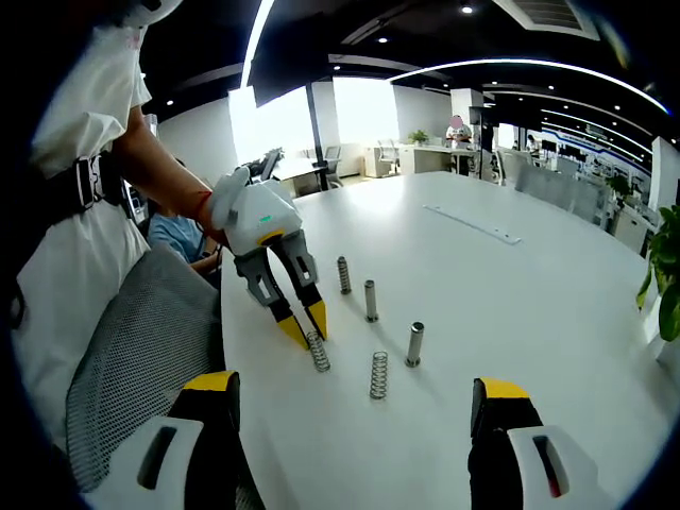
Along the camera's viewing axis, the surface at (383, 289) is 0.336 metres out.
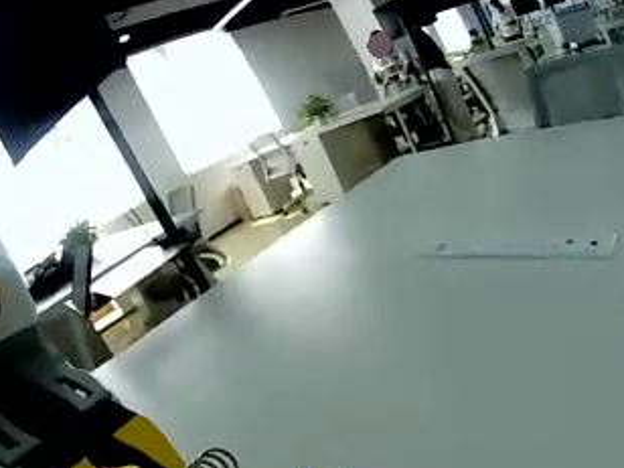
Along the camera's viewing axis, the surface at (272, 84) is 5.441 metres out.
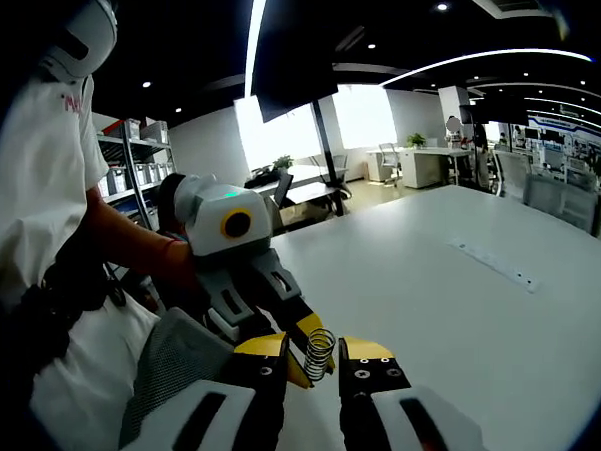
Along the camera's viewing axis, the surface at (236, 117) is 3.821 metres out.
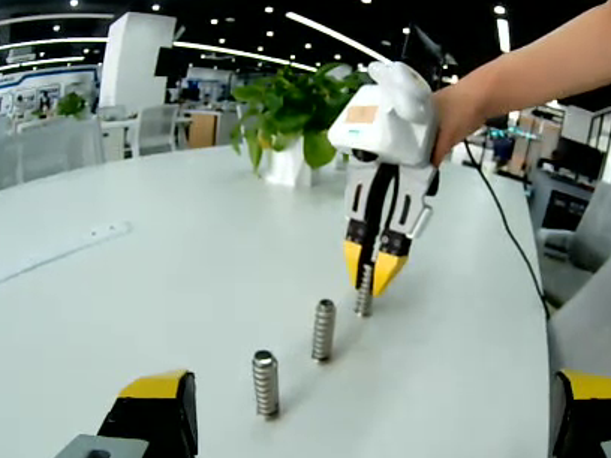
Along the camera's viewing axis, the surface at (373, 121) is 0.212 metres out.
